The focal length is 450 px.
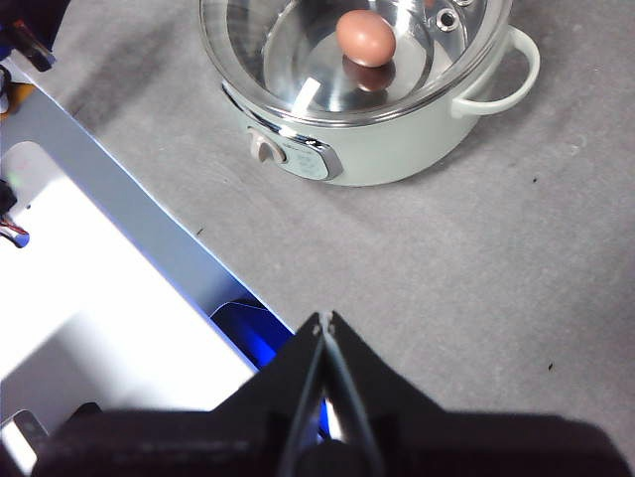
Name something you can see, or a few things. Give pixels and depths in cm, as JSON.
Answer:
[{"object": "reddish-brown egg", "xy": [364, 37], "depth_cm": 38.3}, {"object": "lid", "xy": [298, 40], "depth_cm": 45.4}, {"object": "pot", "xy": [387, 149], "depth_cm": 35.1}]

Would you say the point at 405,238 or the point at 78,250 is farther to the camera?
the point at 78,250

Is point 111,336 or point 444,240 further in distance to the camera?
point 111,336

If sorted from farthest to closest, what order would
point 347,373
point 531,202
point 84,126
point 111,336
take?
point 84,126
point 111,336
point 531,202
point 347,373

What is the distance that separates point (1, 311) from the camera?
473mm

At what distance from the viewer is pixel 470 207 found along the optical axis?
1.386ft

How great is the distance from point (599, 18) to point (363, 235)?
32.3cm

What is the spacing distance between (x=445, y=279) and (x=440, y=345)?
59mm

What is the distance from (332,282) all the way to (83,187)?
314mm

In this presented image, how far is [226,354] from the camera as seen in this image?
424mm

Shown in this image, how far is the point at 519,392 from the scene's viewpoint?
1.233 feet

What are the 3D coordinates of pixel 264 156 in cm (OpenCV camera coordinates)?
(-5.2, -6.9, 38.3)

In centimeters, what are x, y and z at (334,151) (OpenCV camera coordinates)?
(0.7, -6.7, 34.9)

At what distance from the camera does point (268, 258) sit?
44.3cm

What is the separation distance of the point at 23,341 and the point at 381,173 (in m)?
0.399

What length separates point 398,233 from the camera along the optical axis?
0.428 meters

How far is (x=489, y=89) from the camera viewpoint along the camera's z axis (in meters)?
0.351

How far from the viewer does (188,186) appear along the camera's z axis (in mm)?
476
